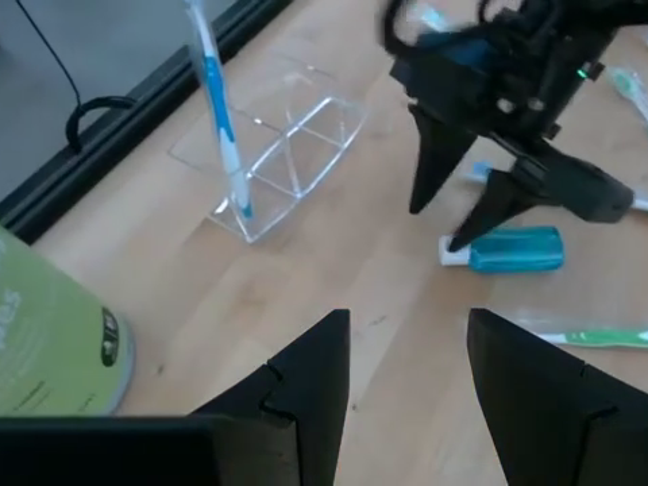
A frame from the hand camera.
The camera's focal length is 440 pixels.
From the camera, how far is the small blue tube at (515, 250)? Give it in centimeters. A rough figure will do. 31
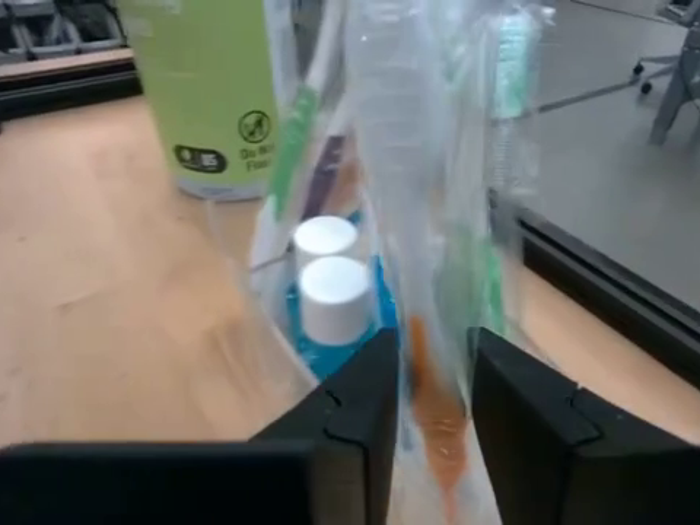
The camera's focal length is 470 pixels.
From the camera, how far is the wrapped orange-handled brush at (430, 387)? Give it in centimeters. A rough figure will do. 11
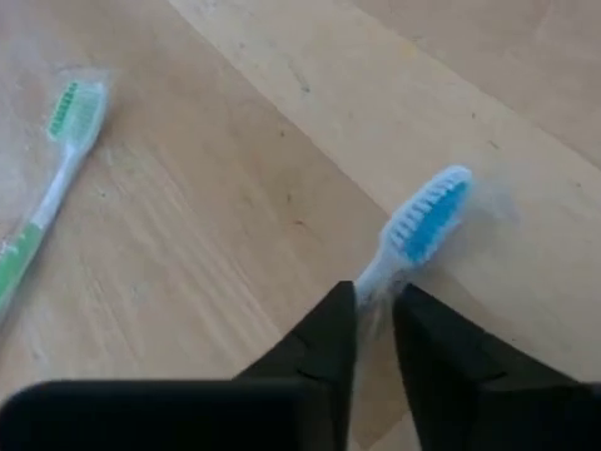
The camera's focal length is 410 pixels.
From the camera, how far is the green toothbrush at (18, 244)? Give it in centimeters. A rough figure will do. 18
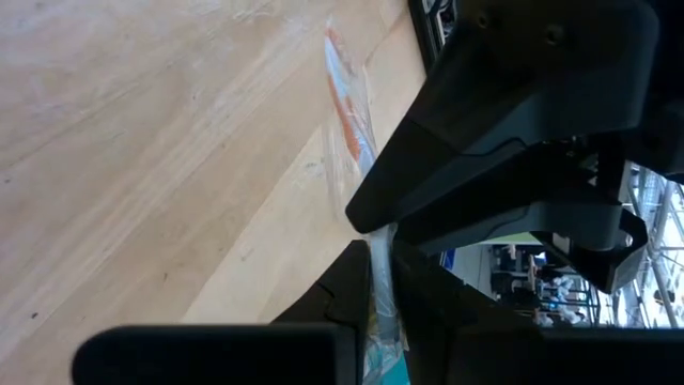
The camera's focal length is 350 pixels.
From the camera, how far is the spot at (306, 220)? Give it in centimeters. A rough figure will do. 26
